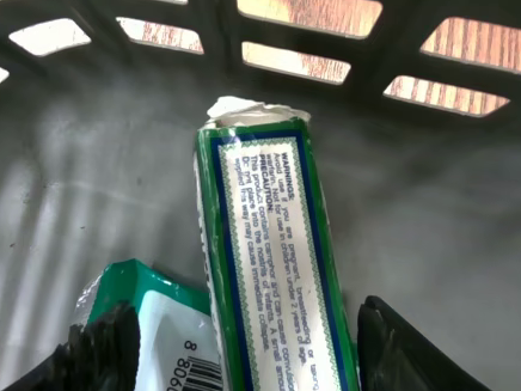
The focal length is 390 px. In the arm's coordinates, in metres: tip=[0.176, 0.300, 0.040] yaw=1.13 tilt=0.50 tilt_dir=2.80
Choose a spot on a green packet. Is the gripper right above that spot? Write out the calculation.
Green packet: pixel (288, 356)
Spot straight below the gripper: (247, 321)
Offset right in the picture ≈ 0.009 m
Offset up in the picture ≈ -0.001 m
Picture right, in the arm's axes = (cos(yaw), sin(yaw)) = (cos(1.13), sin(1.13)) = (0.427, 0.904)
Picture up, in the arm's axes = (-sin(yaw), cos(yaw)) = (-0.904, 0.427)
Move = offset right * picture right + offset up * picture up = 0.009 * (0.427, 0.904) + (-0.001) * (-0.904, 0.427) = (0.005, 0.008) m
Goal = tip + move = (0.176, 0.300) + (0.005, 0.008) = (0.181, 0.308) m
Length of the move = sqrt(0.005^2 + 0.008^2) = 0.009 m
Lined up (within 0.02 m)? 0.009 < 0.02, so yes
